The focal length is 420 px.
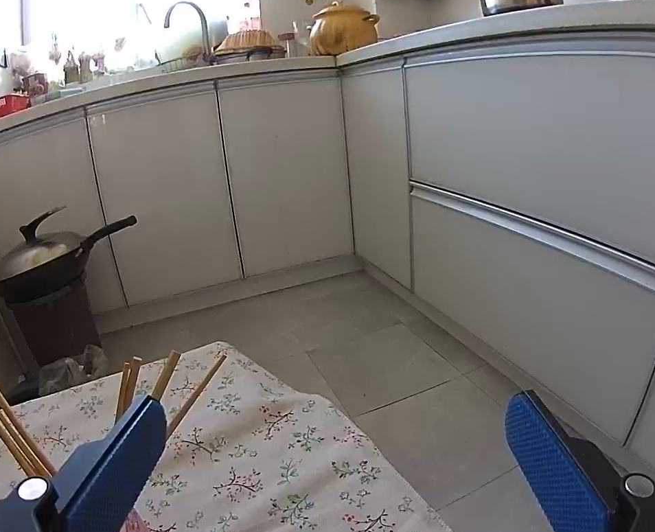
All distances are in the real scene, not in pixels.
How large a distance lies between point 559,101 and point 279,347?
36.33 inches

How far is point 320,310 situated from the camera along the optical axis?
1337mm

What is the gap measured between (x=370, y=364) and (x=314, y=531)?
711mm

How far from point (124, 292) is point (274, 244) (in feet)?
1.722

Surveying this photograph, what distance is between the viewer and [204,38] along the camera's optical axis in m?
1.431

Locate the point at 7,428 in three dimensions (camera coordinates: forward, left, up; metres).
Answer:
(0.276, 0.286, -0.140)

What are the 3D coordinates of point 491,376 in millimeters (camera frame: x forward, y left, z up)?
(936, -393, -262)

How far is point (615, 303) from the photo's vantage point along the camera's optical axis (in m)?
0.551

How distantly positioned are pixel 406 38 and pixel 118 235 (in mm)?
981

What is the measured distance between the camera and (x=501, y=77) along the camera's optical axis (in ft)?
2.198

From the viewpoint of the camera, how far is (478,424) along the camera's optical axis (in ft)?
2.613

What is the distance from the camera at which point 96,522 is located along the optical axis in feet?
0.219

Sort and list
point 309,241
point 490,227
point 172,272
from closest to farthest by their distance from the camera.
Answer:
1. point 490,227
2. point 172,272
3. point 309,241

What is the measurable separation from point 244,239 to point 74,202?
567mm

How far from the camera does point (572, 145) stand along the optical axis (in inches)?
22.40

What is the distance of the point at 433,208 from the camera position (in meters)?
0.999

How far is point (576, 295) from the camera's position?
630 mm

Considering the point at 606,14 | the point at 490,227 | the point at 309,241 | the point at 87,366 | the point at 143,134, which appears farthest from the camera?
the point at 309,241

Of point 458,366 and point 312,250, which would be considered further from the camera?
point 312,250

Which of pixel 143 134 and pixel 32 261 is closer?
pixel 32 261

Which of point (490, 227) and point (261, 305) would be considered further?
point (261, 305)

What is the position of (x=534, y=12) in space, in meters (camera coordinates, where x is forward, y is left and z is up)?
(0.527, -0.325, 0.409)

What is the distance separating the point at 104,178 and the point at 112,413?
0.844 metres
